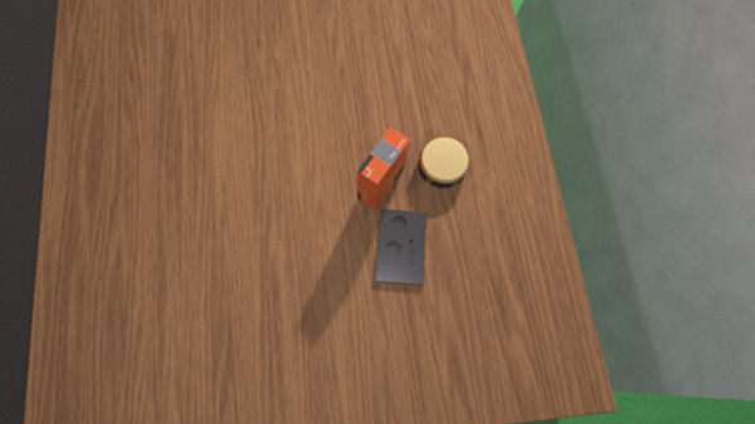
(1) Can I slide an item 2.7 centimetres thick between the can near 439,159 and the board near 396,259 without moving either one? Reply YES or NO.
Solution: YES
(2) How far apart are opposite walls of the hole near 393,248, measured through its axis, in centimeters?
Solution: Approximately 2.5 centimetres
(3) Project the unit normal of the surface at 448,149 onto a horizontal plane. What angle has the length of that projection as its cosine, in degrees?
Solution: Approximately 90°
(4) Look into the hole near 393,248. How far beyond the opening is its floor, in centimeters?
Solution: Approximately 0.5 centimetres
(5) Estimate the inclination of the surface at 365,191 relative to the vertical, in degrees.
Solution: Approximately 0°
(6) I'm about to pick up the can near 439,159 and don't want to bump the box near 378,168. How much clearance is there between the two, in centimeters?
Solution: Approximately 2.6 centimetres
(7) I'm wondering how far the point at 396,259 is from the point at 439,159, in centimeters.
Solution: Approximately 18.2 centimetres
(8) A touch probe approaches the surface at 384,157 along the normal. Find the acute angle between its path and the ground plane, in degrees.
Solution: Approximately 90°
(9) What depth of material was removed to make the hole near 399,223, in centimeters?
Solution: Approximately 0.5 centimetres
